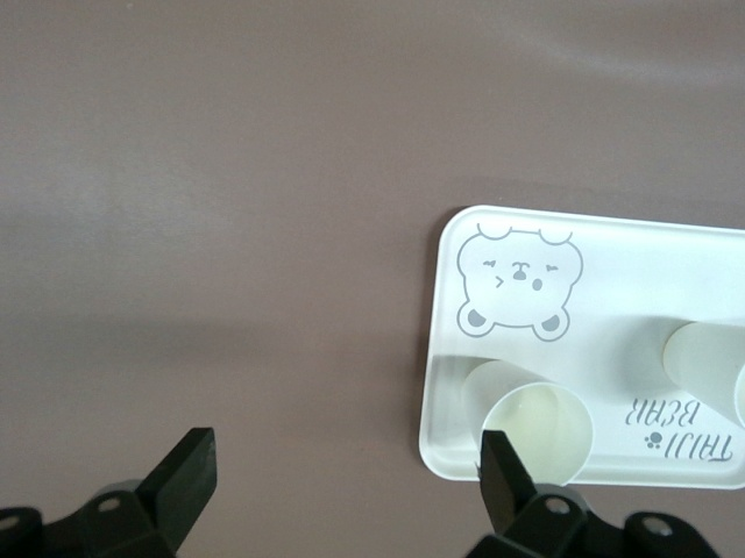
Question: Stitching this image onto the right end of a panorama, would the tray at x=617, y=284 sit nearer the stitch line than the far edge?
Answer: no

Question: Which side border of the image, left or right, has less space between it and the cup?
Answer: right

